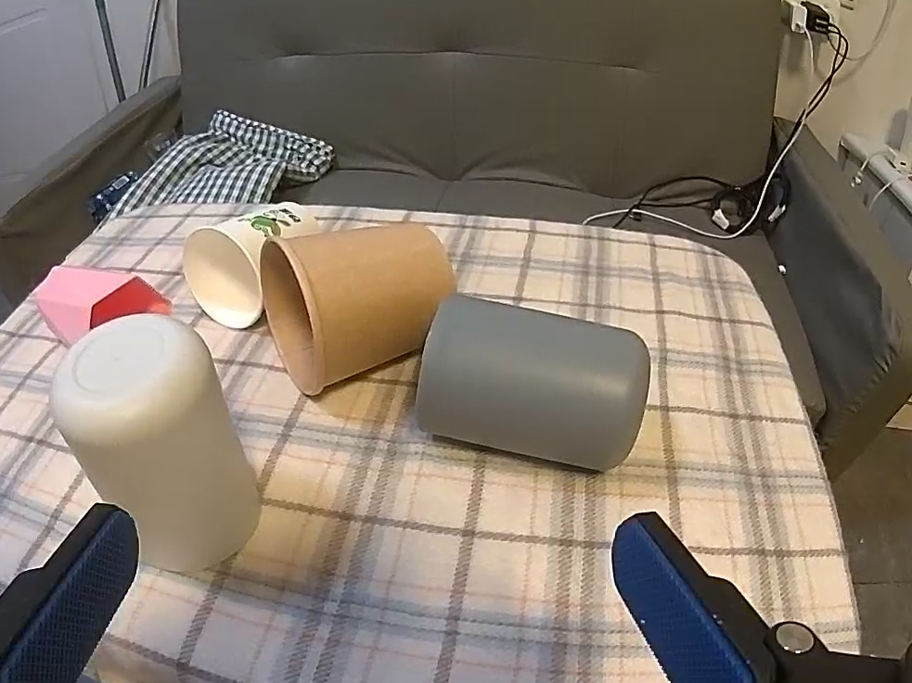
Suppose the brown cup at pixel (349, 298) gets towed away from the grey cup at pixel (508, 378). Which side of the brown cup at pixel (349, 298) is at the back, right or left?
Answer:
right
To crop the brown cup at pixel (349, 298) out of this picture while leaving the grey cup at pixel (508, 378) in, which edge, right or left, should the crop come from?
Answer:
left
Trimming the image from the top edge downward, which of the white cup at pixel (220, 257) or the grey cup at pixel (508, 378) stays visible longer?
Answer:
the grey cup
